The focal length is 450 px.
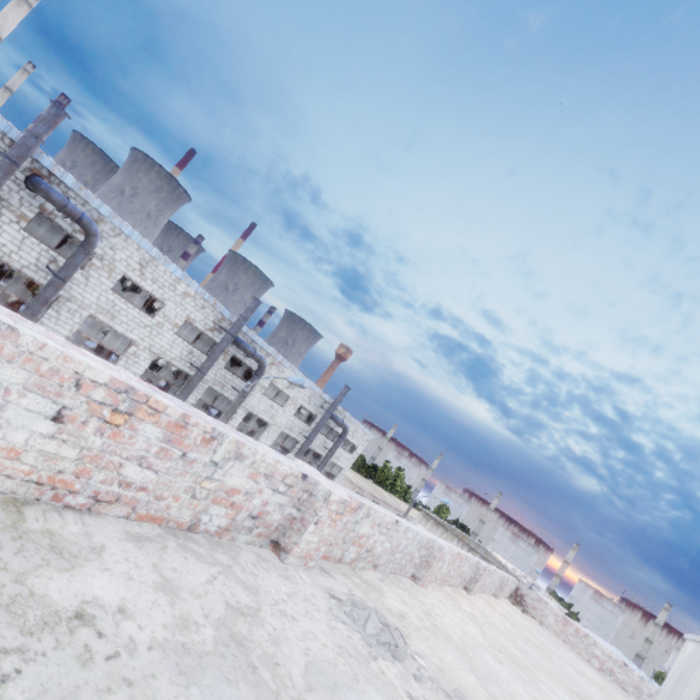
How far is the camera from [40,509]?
238 centimetres

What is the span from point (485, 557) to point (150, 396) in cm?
5816

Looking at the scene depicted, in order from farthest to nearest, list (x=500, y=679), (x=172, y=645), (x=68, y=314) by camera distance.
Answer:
(x=68, y=314)
(x=500, y=679)
(x=172, y=645)

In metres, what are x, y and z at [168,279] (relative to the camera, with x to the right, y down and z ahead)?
(-9.68, -3.73, 23.26)

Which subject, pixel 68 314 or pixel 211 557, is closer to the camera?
pixel 211 557

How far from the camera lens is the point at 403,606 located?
5.96m

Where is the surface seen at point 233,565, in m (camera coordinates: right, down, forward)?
(-0.91, 1.66, 3.46)

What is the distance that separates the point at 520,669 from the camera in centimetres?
746

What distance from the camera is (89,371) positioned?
234 cm

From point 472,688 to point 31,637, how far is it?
473 cm

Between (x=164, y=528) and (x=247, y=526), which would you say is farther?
(x=247, y=526)

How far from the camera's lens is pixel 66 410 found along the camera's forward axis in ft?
7.67

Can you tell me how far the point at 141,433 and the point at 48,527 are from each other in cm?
68

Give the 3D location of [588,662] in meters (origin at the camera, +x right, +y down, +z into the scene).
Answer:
(8.49, 11.24, 16.99)

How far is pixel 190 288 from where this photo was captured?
80.2 feet

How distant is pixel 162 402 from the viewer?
9.07 feet

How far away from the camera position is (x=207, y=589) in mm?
2871

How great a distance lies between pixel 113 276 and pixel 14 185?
5.45 m

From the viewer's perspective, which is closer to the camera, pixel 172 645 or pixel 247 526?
pixel 172 645

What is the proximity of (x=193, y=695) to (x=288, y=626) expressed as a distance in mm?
1317

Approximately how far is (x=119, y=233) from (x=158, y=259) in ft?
7.34

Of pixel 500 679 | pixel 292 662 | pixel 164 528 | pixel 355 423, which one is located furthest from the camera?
pixel 355 423

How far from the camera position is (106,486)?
2717 millimetres
